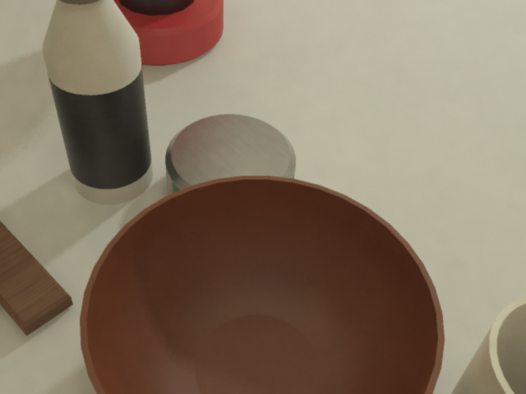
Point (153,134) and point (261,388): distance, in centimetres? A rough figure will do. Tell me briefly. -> Around 22 centimetres.
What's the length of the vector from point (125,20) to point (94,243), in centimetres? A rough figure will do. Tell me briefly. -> Roughly 14 centimetres.
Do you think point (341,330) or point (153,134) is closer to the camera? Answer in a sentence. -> Point (341,330) is in front.
